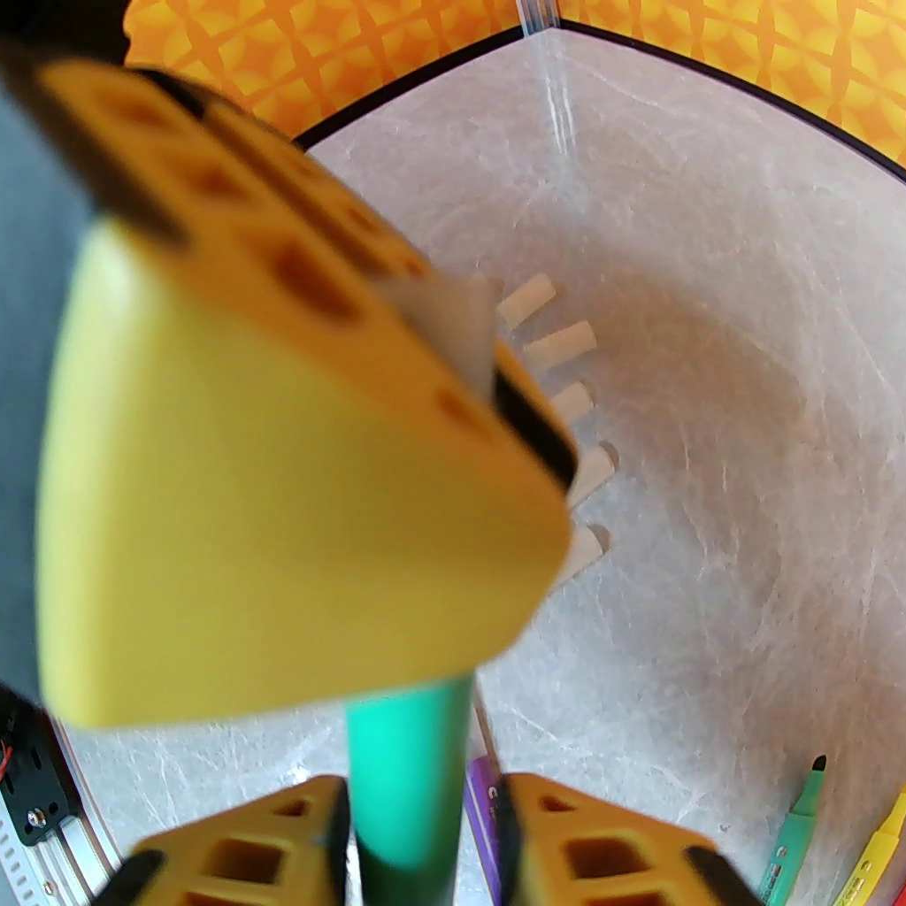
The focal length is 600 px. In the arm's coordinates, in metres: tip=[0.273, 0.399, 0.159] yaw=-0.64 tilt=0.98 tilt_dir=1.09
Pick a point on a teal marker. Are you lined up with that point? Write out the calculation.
Teal marker: at (778, 882)
Spot straight below the gripper: (420, 781)
Error right in the picture ≈ 0.115 m
Error up in the picture ≈ -0.067 m
Picture right, in the arm's axes = (cos(yaw), sin(yaw)) = (cos(-0.64), sin(-0.64)) = (0.802, -0.597)
Picture up, in the arm's axes = (-sin(yaw), cos(yaw)) = (0.597, 0.802)
Move = error right * picture right + error up * picture up = 0.115 * (0.802, -0.597) + (-0.067) * (0.597, 0.802) = (0.052, -0.122) m
New position = tip + move = (0.273, 0.399) + (0.052, -0.122) = (0.325, 0.277) m
Distance to move = sqrt(0.052^2 + (-0.122)^2) = 0.133 m
Lined up (within 0.02 m)? 0.133 >= 0.02, so no
